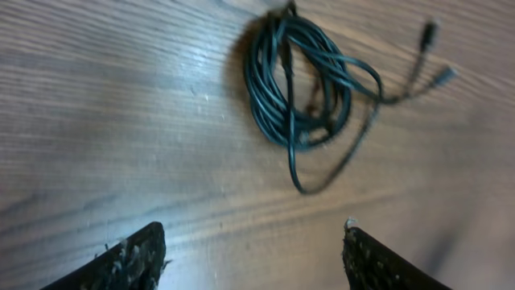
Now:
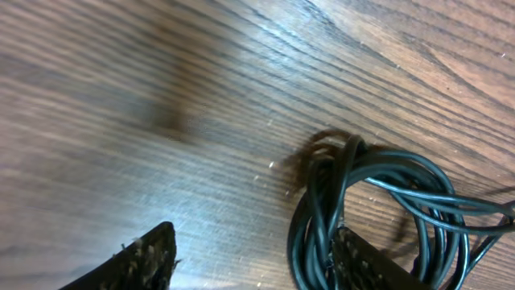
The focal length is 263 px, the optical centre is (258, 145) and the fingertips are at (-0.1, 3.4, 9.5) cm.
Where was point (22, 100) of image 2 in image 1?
[24, 80]
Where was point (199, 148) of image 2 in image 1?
[156, 94]
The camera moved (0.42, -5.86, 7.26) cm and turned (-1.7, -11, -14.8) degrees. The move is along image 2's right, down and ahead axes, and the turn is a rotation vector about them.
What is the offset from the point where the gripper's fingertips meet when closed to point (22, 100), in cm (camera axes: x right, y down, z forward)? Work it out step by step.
Same point in image 1: (24, 80)
Lens distortion: small
Without the rotation = (24, 80) rotated by (1.7, 11, 14.8) degrees = (121, 35)
Disparity in x = 121 - 22 = 99 px
Pixels from centre = 121 - 258 = -137 px
Depth = (focal length × move right - pixels from centre × move ahead) / disparity = (263 × 0.42 - (-137) × 7.26) / 99 = (110.46 - (-994.62)) / 99 = 1105.08 / 99 = 11.2 cm
Right of the camera = (x - centre x) × depth / focal length = (22 - 258) × 11.2 / 263 = -10.1 cm
Down from the camera = (y - centre y) × depth / focal length = (100 - 145) × 11.2 / 263 = -1.9 cm
Offset = (right, down, depth) - fingertips = (-10.1, -1.9, 11.2) - (-0.1, 3.4, 9.5) = (-10.0, -5.3, 1.7) cm
Between the fingers? no
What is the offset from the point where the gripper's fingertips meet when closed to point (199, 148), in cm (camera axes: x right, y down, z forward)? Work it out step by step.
Same point in image 1: (156, 94)
Lens distortion: small
Without the rotation = (156, 94) rotated by (1.7, 11, 14.8) degrees = (226, 71)
Disparity in y = 71 - 148 = -77 px
Pixels from centre = 71 - 145 = -74 px
Depth = (focal length × move down - pixels from centre × move ahead) / disparity = (263 × (-5.86) - (-74) × 7.26) / (-77) = (-1541.18 - (-537.24)) / (-77) = -1003.94 / (-77) = 13.0 cm
Right of the camera = (x - centre x) × depth / focal length = (199 - 258) × 13.0 / 263 = -2.9 cm
Down from the camera = (y - centre y) × depth / focal length = (148 - 145) × 13.0 / 263 = 0.1 cm
Offset = (right, down, depth) - fingertips = (-2.9, 0.1, 13.0) - (-0.1, 3.4, 9.5) = (-2.8, -3.3, 3.5) cm
Between the fingers? no
